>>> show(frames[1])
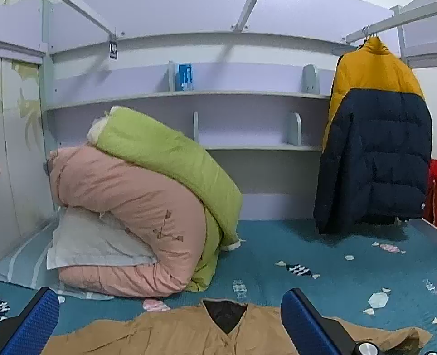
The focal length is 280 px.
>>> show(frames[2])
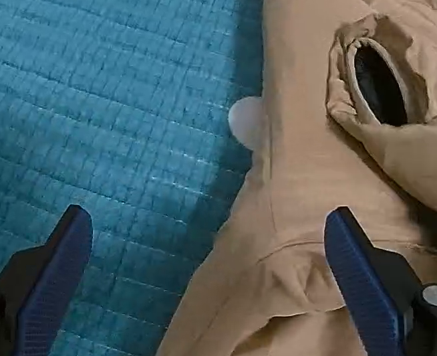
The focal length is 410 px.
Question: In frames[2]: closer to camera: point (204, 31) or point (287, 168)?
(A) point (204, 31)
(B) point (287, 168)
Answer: (B) point (287, 168)

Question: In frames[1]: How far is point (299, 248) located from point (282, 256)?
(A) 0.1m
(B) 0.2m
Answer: (A) 0.1m

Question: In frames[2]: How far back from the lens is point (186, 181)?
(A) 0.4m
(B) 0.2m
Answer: (B) 0.2m

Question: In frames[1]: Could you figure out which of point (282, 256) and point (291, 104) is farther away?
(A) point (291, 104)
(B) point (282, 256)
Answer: (A) point (291, 104)

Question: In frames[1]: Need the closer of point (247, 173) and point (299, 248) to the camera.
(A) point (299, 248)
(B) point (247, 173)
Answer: (A) point (299, 248)

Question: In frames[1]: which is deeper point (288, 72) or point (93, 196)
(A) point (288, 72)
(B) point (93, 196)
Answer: (A) point (288, 72)

